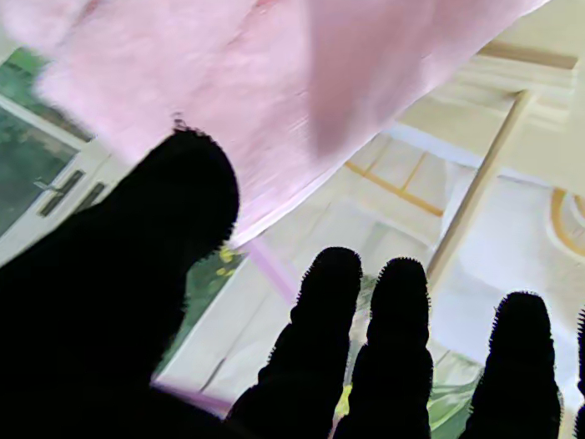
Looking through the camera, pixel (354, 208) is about fifty-seven centimetres away.
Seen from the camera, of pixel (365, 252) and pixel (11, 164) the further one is pixel (11, 164).
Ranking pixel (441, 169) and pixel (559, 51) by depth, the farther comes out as pixel (441, 169).
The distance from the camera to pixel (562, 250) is forty-nine centimetres.
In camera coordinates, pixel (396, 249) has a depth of fifty-four centimetres.
